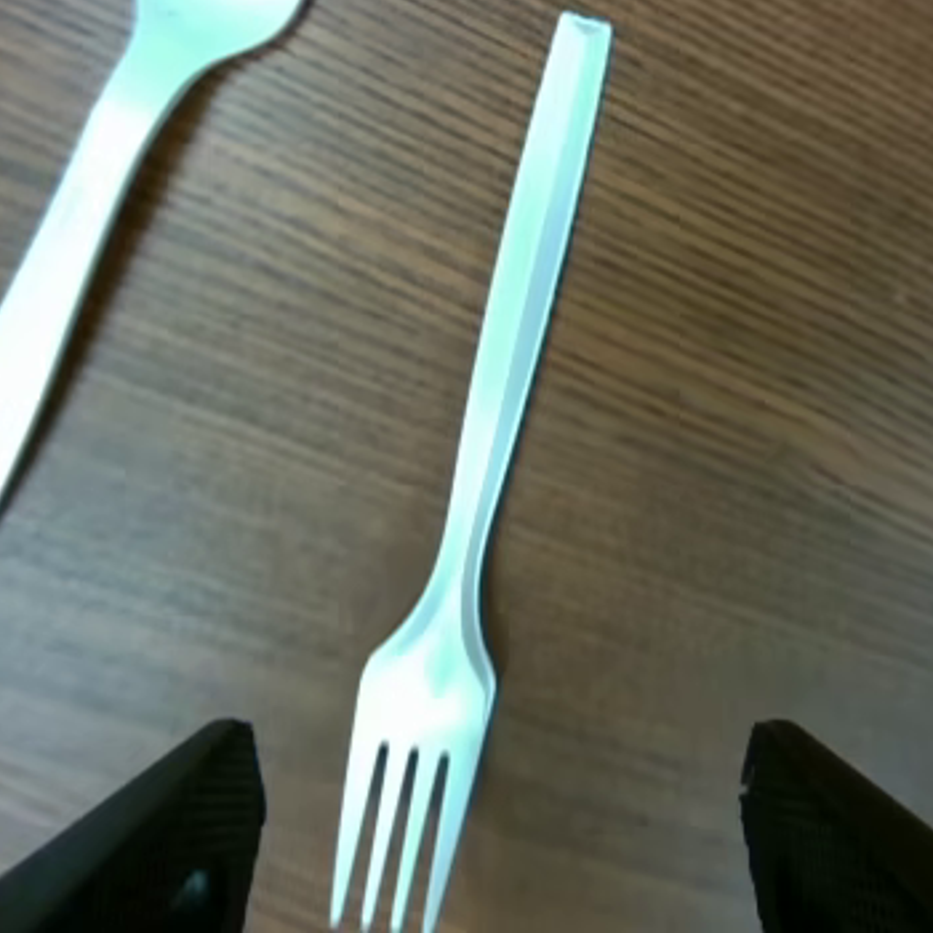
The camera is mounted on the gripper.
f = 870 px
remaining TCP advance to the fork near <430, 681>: 0.06 m
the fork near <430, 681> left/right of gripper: Left
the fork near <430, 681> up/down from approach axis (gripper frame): 0.04 m down
